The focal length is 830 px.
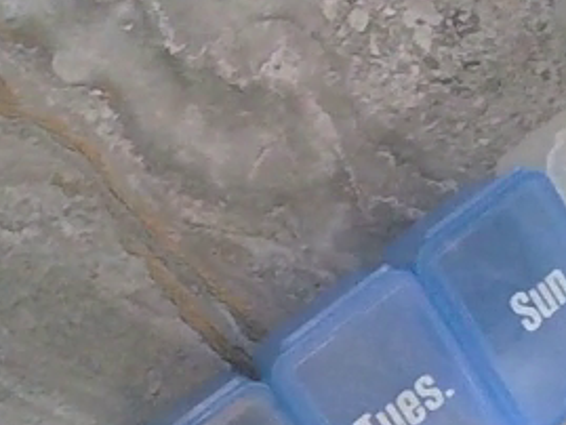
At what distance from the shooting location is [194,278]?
0.141 meters

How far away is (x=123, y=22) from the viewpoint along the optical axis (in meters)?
0.140

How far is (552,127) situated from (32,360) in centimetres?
9.5

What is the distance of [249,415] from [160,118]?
0.052 metres

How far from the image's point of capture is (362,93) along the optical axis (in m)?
0.151

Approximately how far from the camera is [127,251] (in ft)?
0.453

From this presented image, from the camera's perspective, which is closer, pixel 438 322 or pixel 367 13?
pixel 438 322

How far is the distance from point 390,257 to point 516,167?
27mm

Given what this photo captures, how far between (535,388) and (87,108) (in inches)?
3.39

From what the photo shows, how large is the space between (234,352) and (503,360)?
0.045m

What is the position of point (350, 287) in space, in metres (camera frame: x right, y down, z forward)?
(0.010, 0.012, 0.127)

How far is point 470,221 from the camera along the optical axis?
0.428 feet

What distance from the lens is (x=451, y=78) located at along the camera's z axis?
155mm

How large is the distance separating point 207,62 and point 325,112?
0.022 meters

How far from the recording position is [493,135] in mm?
157

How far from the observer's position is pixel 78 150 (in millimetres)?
137

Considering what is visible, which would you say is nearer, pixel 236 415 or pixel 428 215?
pixel 236 415

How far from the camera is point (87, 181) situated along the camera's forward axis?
0.450 feet

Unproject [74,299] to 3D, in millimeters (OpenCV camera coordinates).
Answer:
(-34, 14, 136)

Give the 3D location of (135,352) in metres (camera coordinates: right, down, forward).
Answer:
(-0.024, 0.023, 0.138)
